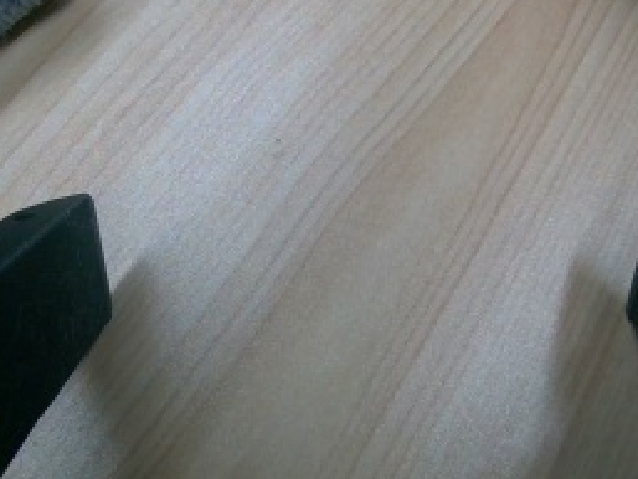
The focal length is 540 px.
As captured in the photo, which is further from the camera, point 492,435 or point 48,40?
point 48,40

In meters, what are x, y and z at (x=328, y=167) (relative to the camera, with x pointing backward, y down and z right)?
(-0.107, -0.014, 0.002)

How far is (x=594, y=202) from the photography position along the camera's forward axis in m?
0.104

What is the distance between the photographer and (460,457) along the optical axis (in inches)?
3.45

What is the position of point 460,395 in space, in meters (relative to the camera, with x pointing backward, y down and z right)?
(-0.091, 0.026, 0.024)

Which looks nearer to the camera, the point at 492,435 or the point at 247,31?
the point at 492,435

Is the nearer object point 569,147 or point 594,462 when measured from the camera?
point 594,462

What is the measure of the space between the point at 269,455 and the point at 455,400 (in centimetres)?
3.2

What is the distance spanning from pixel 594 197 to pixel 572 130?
0.051ft

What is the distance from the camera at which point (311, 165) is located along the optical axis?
0.107m

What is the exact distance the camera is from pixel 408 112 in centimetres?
11.2

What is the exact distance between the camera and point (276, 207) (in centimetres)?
10.4

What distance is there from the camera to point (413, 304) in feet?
0.319

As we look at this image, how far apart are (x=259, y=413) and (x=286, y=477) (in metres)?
0.011

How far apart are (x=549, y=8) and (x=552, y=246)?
0.193 ft

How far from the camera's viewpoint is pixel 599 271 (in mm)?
99

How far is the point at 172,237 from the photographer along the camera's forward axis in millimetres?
102

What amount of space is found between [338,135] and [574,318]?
0.057 m

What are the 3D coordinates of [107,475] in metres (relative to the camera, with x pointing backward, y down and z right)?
(-0.088, 0.038, -0.034)

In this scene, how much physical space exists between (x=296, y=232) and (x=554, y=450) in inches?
2.28

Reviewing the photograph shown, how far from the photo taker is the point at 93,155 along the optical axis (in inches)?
4.27
